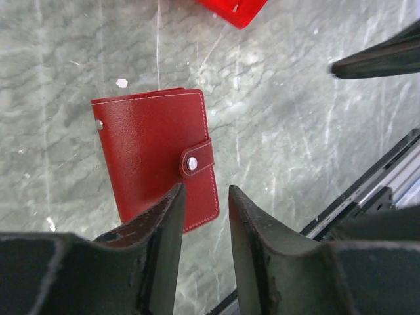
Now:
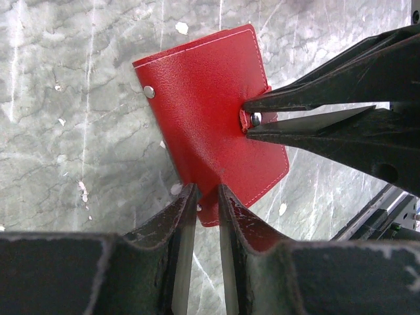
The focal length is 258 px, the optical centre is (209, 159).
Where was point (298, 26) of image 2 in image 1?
[240, 55]
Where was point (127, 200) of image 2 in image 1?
[89, 226]
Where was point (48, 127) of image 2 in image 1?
[17, 181]
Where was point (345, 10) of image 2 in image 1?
[293, 29]
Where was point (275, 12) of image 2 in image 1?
[214, 49]
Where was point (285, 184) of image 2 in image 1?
hidden
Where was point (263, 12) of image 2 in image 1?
[201, 52]
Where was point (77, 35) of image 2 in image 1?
[31, 108]
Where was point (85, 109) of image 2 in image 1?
[45, 163]
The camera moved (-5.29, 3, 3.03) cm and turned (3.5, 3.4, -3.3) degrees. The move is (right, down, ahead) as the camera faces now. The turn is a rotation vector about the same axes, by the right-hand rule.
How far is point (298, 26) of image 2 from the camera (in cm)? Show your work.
In image 1: (240, 55)
Lens distortion: small
With the camera's turn undone = (240, 55) rotated by (-3.5, -3.4, 3.3) degrees = (229, 75)
Parallax in x = 229 - 298 = -69 px
Pixels from centre = 229 - 209 = 20 px
Depth = (focal length * move right - pixels from centre * move ahead) / parallax = (258 * (-5.29) - 20 * 3.03) / (-69) = (-1364.82 - 60.6) / (-69) = -1425.42 / (-69) = 20.7 cm
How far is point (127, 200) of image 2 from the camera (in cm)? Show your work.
In image 1: (89, 226)
Lens distortion: small
With the camera's turn undone = (89, 226) rotated by (-3.5, -3.4, 3.3) degrees = (63, 238)
Parallax in x = 63 - 127 = -64 px
Pixels from centre = 63 - 209 = -146 px
Depth = (focal length * move right - pixels from centre * move ahead) / parallax = (258 * (-5.29) - (-146) * 3.03) / (-64) = (-1364.82 - (-442.38)) / (-64) = -922.44 / (-64) = 14.4 cm
